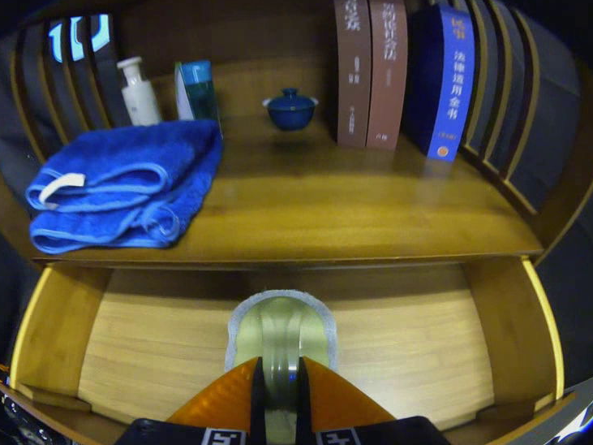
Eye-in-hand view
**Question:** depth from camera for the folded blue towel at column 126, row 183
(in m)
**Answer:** Looks like 0.183 metres.

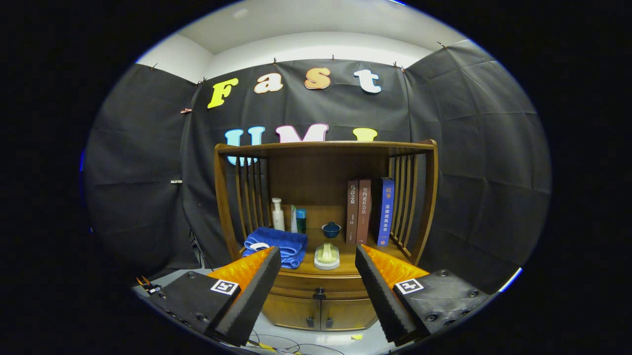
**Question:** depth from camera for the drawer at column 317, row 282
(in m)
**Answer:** Looks like 0.351 metres.

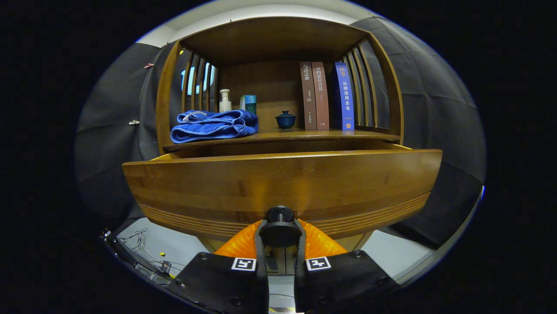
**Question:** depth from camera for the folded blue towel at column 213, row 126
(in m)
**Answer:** Looks like 0.243 metres.

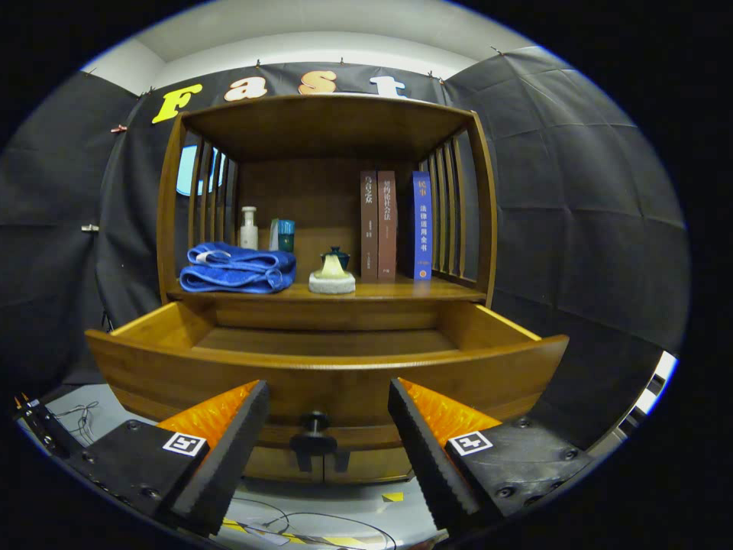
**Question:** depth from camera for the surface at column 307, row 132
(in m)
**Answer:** Looks like 0.451 metres.

